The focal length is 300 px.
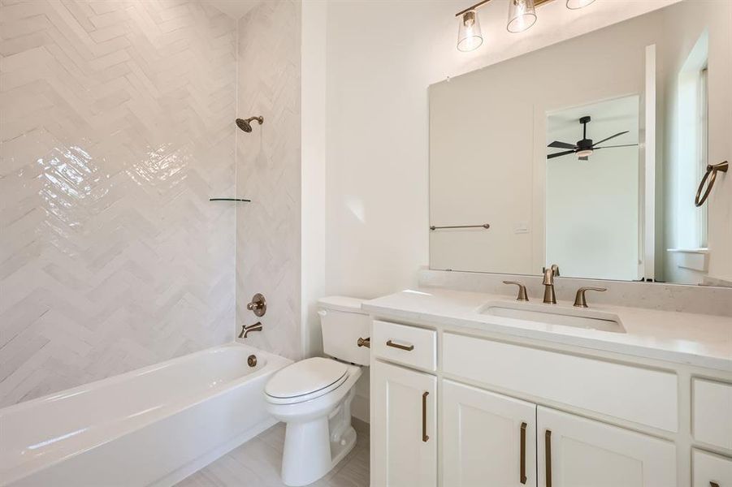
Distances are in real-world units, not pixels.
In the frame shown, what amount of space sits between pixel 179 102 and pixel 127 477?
2.12m

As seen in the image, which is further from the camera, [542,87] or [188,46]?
[188,46]

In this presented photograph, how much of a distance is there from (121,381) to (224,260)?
3.07 ft

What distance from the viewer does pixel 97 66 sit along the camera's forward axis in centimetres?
170

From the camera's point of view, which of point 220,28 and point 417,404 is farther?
point 220,28

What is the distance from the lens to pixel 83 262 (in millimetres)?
1660

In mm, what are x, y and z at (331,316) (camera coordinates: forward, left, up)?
(1762, 207, -431)

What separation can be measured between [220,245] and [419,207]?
154 cm

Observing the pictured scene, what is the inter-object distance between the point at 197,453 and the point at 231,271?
3.97ft

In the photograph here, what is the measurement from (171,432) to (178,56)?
2270 millimetres

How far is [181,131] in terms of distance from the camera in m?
2.05

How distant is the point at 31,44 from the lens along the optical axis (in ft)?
4.94

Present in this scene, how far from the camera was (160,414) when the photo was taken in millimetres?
1373

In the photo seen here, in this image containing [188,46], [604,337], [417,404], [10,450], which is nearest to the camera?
[604,337]

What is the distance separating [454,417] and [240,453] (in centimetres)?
133

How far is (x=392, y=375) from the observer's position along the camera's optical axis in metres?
1.13

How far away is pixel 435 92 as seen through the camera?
5.40 feet

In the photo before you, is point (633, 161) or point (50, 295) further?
point (50, 295)

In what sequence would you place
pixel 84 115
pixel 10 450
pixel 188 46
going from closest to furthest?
pixel 10 450
pixel 84 115
pixel 188 46

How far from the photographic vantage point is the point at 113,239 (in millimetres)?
1762

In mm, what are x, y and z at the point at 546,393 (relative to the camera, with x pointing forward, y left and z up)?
(831, -504, -419)

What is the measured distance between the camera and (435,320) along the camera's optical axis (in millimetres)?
1022

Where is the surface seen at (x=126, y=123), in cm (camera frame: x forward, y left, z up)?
(181, 146, 73)
